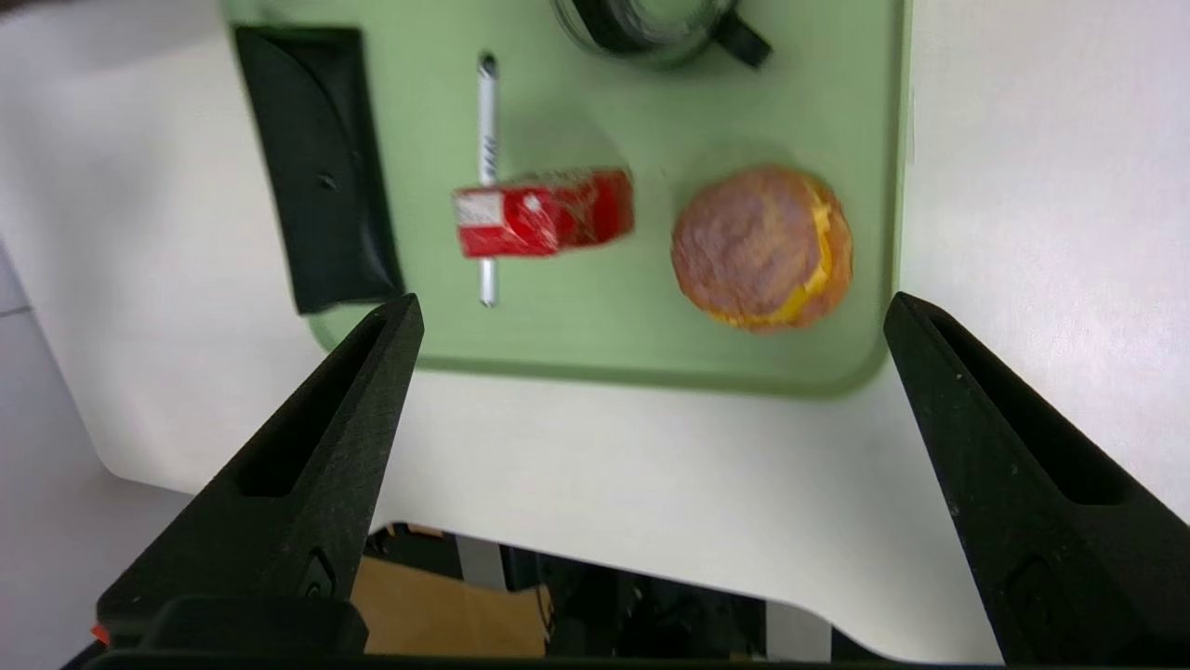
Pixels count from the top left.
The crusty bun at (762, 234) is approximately 8 centimetres in width.
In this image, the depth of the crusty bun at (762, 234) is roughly 24 centimetres.
